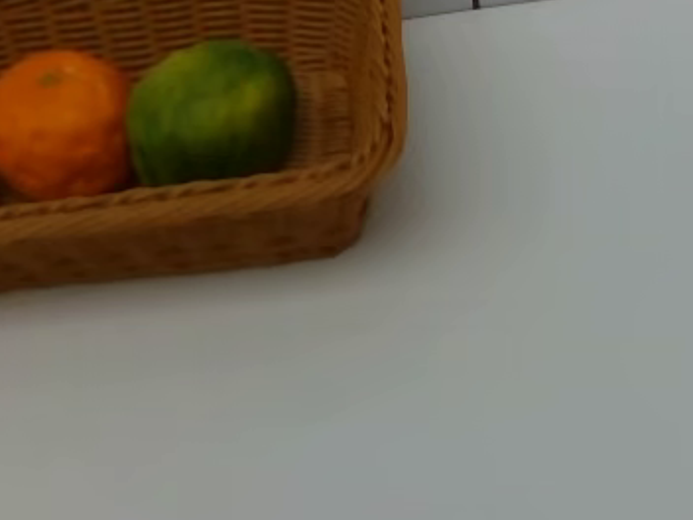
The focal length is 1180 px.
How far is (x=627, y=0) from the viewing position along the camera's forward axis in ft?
2.19

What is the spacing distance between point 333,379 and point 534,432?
0.09 m

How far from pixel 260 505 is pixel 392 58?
0.701 feet

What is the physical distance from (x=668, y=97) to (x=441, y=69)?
4.85 inches

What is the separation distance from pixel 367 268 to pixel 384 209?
41 mm

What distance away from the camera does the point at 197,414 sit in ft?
1.64

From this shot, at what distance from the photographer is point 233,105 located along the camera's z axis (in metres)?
0.54

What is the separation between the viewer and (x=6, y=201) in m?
0.58

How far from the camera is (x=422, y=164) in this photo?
1.947 feet

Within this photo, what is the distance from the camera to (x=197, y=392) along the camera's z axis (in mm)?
507

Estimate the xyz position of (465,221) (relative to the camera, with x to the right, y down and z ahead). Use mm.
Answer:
(56, -18, 558)

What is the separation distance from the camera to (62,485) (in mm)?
484

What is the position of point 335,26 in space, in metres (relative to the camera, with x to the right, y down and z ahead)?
(-0.005, -0.123, 0.635)

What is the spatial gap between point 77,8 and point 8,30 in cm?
3.8

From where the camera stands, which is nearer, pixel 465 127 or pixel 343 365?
pixel 343 365

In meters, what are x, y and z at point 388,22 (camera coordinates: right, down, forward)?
(0.020, -0.112, 0.569)

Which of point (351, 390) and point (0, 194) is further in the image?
point (0, 194)

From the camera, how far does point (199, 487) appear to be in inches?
18.55

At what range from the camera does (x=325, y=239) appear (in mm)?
534

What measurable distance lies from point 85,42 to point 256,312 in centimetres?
19.7

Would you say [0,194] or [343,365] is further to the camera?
[0,194]
